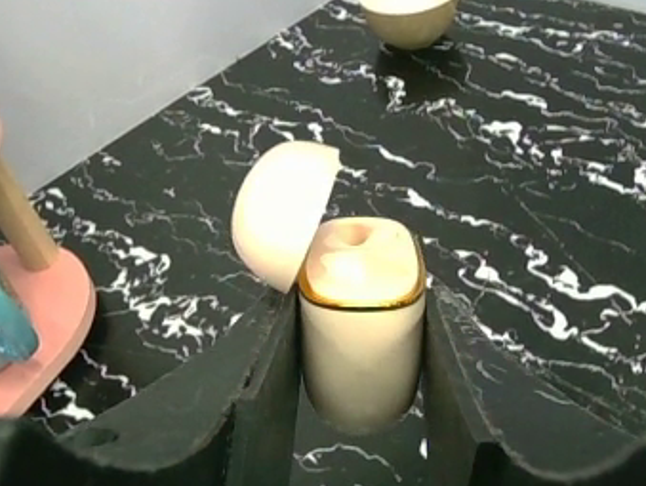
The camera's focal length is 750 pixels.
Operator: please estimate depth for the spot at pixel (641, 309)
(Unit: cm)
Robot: 53.0 cm or so.
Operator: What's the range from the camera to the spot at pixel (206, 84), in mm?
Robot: It's roughly 874 mm from the lens.
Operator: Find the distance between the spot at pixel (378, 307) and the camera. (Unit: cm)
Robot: Close to 12.1 cm.
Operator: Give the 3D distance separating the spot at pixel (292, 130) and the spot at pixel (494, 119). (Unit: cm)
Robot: 20.8 cm or so.
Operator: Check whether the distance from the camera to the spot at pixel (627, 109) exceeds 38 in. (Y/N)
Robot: N
